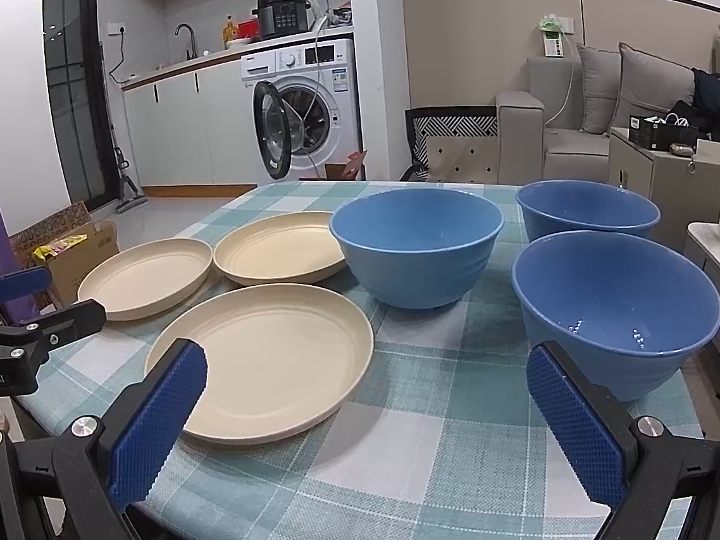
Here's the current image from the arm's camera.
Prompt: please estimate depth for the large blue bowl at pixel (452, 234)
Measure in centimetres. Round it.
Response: 42

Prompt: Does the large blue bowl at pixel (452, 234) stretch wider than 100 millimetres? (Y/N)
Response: Y

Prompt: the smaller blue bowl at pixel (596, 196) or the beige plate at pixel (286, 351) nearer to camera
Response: beige plate

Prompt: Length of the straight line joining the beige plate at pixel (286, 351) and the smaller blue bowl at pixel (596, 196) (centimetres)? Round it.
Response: 40

